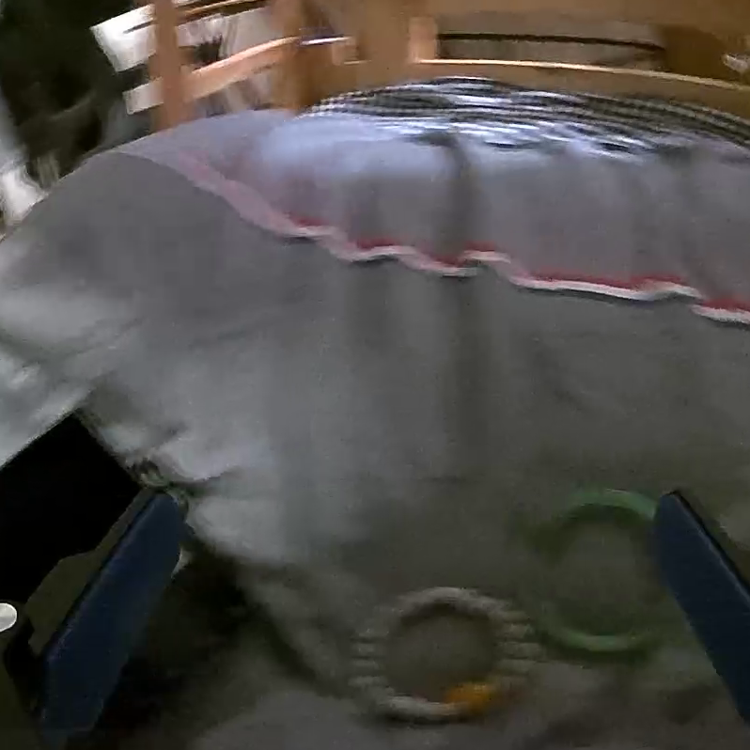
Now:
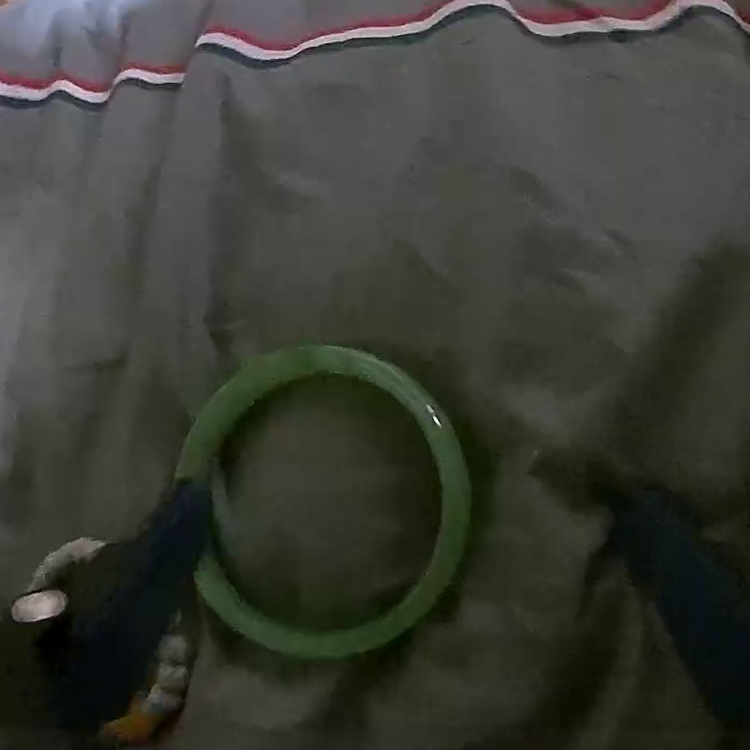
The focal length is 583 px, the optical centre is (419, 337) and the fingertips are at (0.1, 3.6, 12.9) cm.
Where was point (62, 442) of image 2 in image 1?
[421, 525]
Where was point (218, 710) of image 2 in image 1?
[549, 686]
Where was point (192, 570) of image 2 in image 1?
[538, 607]
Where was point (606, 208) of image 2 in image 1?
[747, 435]
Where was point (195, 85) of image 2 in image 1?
[486, 296]
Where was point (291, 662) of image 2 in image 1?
[593, 655]
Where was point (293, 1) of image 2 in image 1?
[532, 237]
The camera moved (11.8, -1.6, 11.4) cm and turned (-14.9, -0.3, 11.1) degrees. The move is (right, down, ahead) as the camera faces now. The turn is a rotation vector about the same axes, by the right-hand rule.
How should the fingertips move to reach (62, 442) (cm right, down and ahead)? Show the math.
Same point in image 1: (421, 525)
Lens distortion: too large to triangulate
Estimated depth ≈ 15.1 cm
Right of the camera ≈ -10.8 cm
Down from the camera ≈ 3.2 cm
From the fingertips = (right, down, depth) - fingertips = (-10.8, 3.2, 15.1) - (0.1, 3.6, 12.9) = (-10.9, -0.4, 2.2) cm
If I closed now, would that point be between the fingertips? no
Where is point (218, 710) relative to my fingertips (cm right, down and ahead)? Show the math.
Same point in image 1: (549, 686)
Lens distortion: too large to triangulate
Estimated depth ≈ 11.0 cm
Right of the camera ≈ -4.7 cm
Down from the camera ≈ 8.8 cm
From the fingertips = (right, down, depth) - fingertips = (-4.7, 8.8, 11.0) - (0.1, 3.6, 12.9) = (-4.8, 5.2, -1.9) cm
If I closed now, would that point be between the fingertips? no
